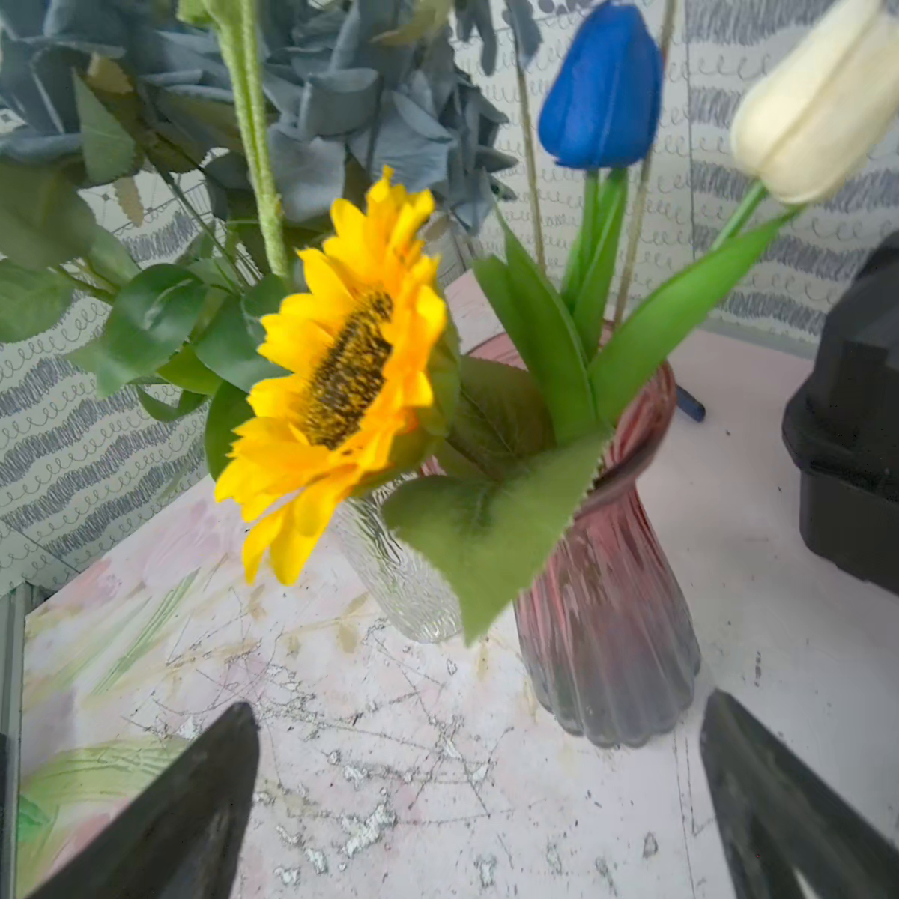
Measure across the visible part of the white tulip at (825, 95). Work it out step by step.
True size ≈ 3.1 cm
Endpoints: (784, 60), (877, 139)
Apparent size = √((877 - 784)² + (139 - 60)²) = 122 px
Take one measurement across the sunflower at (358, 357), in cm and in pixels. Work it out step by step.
True size ≈ 8.4 cm
Endpoints: (301, 568), (405, 190)
Apparent size = √((405 - 301)² + (568 - 190)²) = 392 px
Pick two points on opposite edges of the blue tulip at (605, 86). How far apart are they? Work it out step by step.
True size ≈ 3.3 cm
Endpoints: (556, 77), (660, 98)
Apparent size = √((660 - 556)² + (98 - 77)²) = 106 px
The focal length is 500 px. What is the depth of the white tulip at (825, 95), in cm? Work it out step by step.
Distance from the camera = focal length × true size / apparent size = 500 × 3.1 / 122 = 12.7 cm
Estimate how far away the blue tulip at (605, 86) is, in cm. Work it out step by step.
Distance from the camera = focal length × true size / apparent size = 500 × 3.3 / 106 = 15.6 cm
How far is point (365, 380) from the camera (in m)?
0.127
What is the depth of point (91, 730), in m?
0.429
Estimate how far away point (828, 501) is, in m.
0.281
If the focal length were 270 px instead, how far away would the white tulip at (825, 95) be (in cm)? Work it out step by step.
Distance from the camera = focal length × true size / apparent size = 270 × 3.1 / 122 = 6.9 cm
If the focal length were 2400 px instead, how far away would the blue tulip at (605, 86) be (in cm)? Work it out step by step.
Distance from the camera = focal length × true size / apparent size = 2400 × 3.3 / 106 = 74.7 cm
